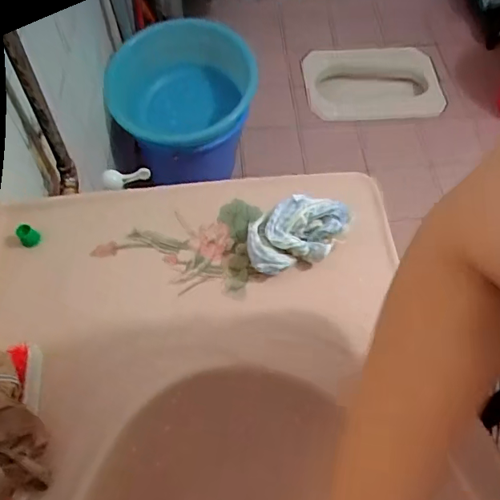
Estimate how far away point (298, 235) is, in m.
0.45
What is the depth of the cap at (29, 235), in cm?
49.5
